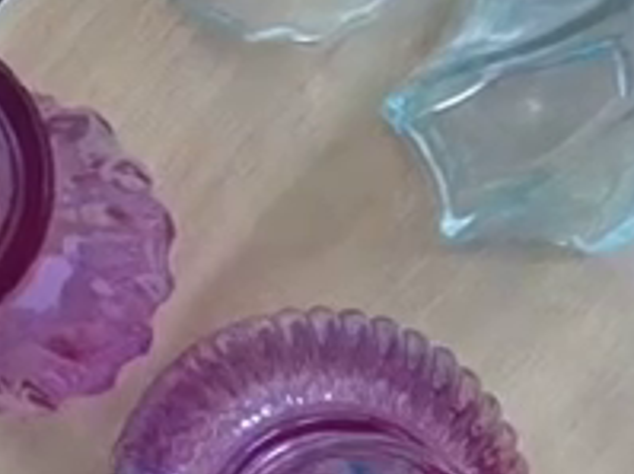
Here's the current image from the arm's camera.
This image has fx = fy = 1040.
farther one between the surface at [135, 386] and the surface at [208, 459]:
surface at [135, 386]
range to the surface at [438, 427] (inches):
4.8
the surface at [4, 116]/the surface at [199, 17] farther from lens:
surface at [199, 17]
farther object (the surface at [14, 103] | the surface at [230, 316]):
surface at [230, 316]
Euclidean the surface at [135, 386]–the surface at [4, 116] (inches):
4.2
